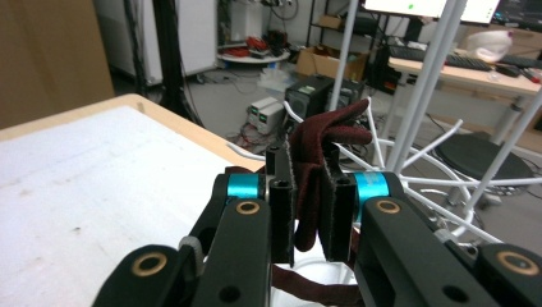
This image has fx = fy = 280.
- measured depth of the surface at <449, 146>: 101.0cm.
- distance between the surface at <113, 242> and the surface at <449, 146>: 108.6cm.
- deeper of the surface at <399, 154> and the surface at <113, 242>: The surface at <113, 242>.
